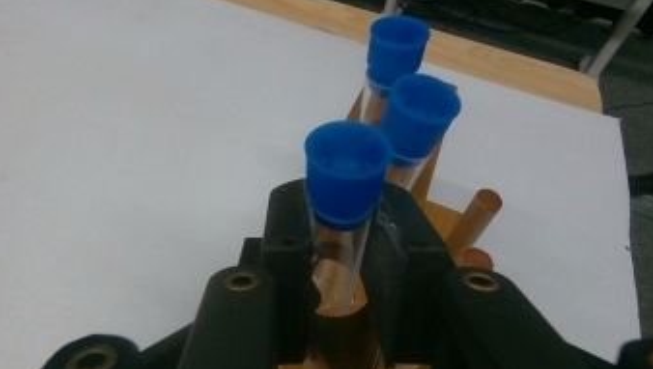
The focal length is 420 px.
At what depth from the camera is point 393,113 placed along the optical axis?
8.1cm

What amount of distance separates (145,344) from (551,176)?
251mm

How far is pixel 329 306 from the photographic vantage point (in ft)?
0.292

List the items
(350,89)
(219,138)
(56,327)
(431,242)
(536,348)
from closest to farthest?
1. (536,348)
2. (431,242)
3. (56,327)
4. (219,138)
5. (350,89)

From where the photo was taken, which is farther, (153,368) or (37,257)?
(37,257)

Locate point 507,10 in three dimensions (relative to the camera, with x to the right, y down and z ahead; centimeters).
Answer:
(76.0, -73.6, 184.9)

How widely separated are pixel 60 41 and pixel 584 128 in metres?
0.393

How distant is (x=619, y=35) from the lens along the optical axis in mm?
1392

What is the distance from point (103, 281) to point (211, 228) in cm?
5.7

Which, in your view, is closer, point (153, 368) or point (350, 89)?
point (153, 368)

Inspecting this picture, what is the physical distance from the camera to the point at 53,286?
0.182m

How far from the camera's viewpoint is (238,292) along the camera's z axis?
0.217ft

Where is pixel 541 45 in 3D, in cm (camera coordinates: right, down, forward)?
(82.6, -53.6, 169.1)

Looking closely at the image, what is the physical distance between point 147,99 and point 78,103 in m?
0.045

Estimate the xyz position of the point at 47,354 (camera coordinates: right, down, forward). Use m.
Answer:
(-0.116, 0.071, 0.163)

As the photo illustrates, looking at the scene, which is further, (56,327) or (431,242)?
(56,327)

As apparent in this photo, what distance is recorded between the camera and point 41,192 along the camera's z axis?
0.216 metres

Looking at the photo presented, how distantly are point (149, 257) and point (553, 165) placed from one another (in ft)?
0.822

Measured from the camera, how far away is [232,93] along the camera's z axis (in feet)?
0.955

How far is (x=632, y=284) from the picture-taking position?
0.738ft

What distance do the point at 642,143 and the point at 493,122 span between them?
4.426 feet

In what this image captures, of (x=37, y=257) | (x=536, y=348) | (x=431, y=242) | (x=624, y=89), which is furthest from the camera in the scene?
(x=624, y=89)

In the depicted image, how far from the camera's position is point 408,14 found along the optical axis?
173.9 cm
